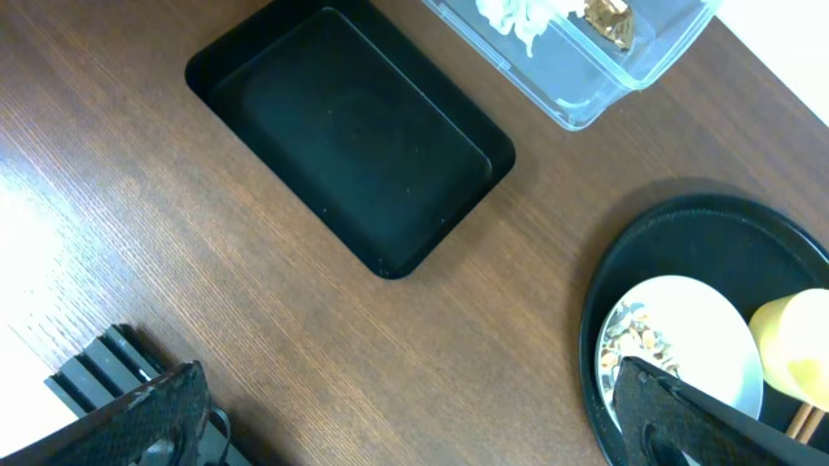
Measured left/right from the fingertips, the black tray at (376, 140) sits 1.6 inches left.
